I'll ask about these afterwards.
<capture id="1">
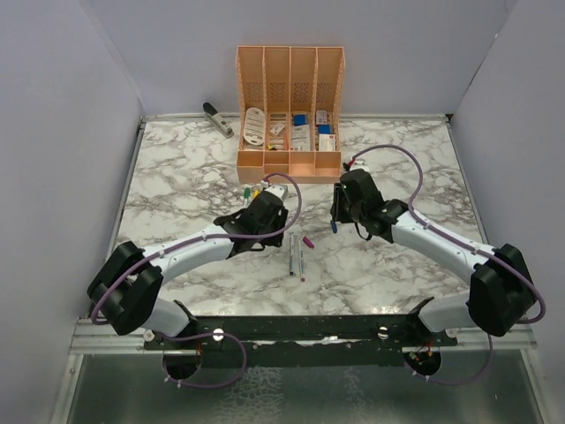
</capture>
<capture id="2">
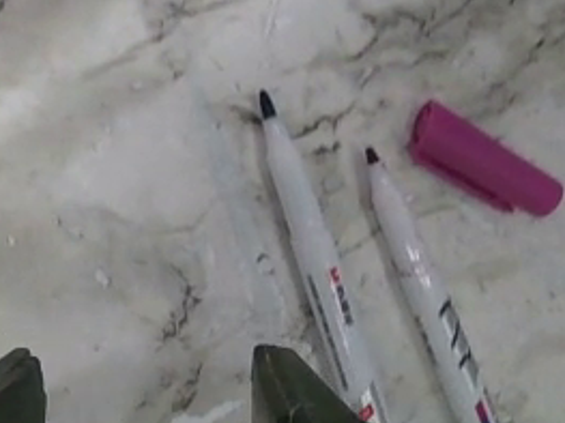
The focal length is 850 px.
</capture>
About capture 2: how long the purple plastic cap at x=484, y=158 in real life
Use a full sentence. Physically, the purple plastic cap at x=484, y=158 is about 1.6 inches in length.
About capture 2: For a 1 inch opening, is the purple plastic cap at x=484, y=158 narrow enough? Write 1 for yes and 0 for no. 1
